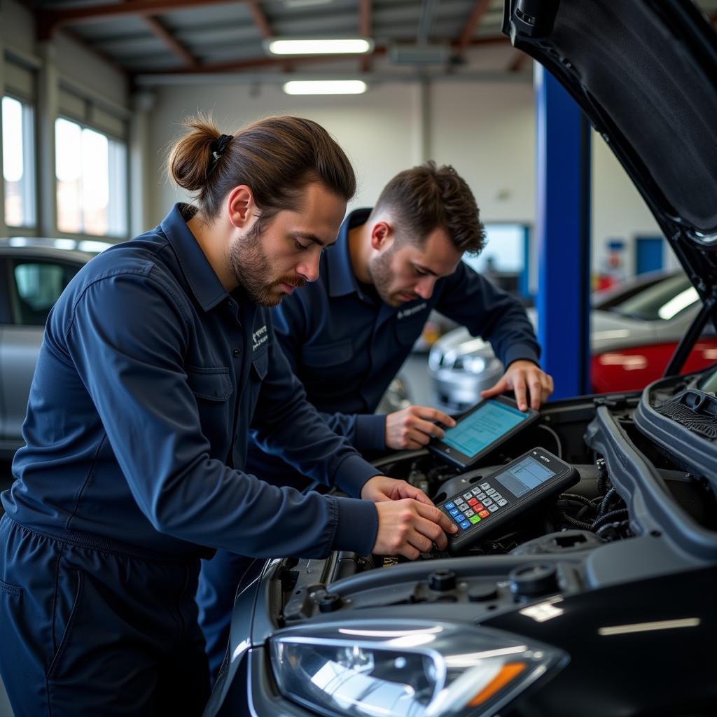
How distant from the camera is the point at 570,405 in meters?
1.86

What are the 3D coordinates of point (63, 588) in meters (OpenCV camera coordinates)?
(-0.48, 0.37, 1.21)

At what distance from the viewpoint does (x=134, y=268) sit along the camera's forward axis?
44.8 inches

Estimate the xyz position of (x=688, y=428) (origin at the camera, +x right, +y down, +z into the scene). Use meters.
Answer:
(0.56, 0.12, 1.26)

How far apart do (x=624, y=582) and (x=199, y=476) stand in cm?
58

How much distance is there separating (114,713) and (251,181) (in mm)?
895

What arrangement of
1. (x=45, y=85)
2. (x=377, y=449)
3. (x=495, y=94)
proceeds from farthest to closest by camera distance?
(x=495, y=94) → (x=45, y=85) → (x=377, y=449)

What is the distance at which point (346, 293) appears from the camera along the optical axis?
2.00 metres

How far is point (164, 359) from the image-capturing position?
1.10 m

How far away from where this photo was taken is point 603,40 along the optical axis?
1.42 meters

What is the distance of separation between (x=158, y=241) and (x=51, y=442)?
380 mm

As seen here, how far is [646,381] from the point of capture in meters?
3.98

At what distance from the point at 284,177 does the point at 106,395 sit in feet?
1.50

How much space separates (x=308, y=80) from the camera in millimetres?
11320

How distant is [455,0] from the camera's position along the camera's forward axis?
1045 cm

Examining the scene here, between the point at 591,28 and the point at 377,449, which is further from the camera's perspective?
the point at 377,449

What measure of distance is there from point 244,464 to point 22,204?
28.8 feet

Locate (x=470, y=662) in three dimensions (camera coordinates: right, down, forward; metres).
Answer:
(0.12, 0.33, 0.82)

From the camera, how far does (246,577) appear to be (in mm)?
1359

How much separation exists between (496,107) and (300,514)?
12886 millimetres

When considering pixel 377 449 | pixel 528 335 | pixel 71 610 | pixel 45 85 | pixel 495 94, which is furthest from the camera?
pixel 495 94

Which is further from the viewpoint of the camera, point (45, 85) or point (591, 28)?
point (45, 85)

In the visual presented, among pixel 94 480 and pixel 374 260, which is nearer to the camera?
pixel 94 480
